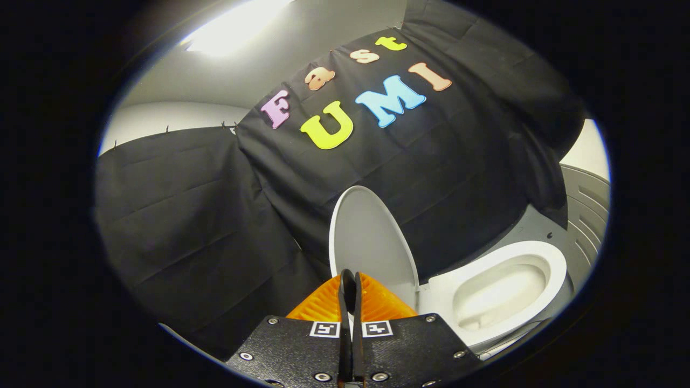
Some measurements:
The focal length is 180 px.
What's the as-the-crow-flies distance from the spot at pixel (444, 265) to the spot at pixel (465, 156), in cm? 84.2
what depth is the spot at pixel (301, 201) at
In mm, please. 1076
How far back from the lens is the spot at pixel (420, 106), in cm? 86.0
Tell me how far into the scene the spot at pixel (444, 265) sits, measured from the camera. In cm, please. 104.5
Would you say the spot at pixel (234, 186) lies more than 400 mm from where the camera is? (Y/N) Y.
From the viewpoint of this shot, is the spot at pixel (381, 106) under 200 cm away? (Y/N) Y.
